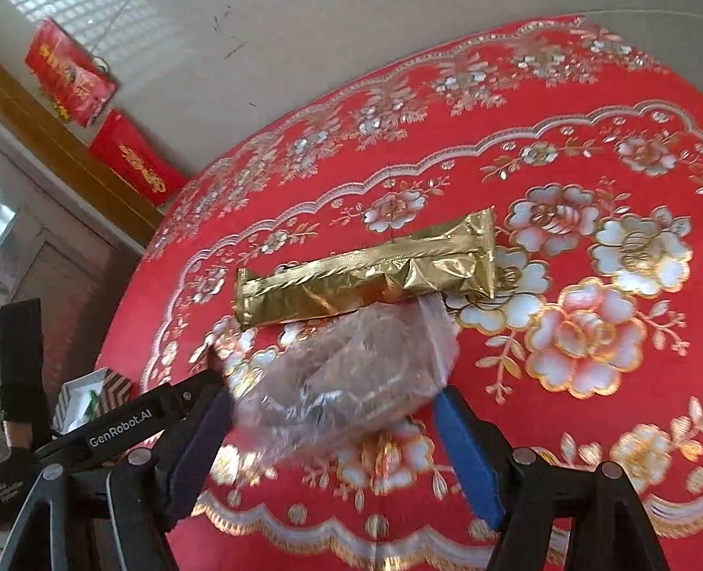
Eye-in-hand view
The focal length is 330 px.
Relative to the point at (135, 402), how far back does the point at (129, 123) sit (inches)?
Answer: Approximately 15.5 inches.
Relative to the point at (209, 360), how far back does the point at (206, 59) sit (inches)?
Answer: Approximately 7.3 inches.
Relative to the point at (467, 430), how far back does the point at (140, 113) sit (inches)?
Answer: Approximately 16.7 inches.
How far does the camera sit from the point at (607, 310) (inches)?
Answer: The depth is 4.9 inches.
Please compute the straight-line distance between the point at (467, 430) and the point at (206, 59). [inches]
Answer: I'd say 24.6 inches.
